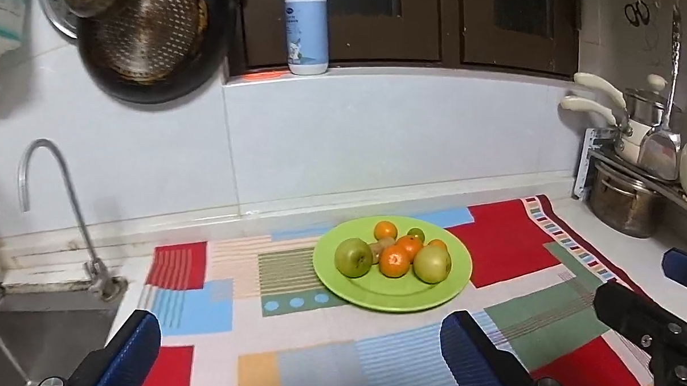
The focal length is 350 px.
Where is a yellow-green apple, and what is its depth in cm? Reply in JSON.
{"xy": [432, 263], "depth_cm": 40.6}
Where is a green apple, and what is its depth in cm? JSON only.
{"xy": [353, 257], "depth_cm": 43.3}
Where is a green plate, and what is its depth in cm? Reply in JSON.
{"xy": [418, 303], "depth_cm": 37.9}
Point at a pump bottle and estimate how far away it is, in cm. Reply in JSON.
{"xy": [305, 18], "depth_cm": 43.2}
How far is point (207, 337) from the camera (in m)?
0.374
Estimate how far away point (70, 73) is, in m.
0.403
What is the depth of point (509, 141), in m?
0.557
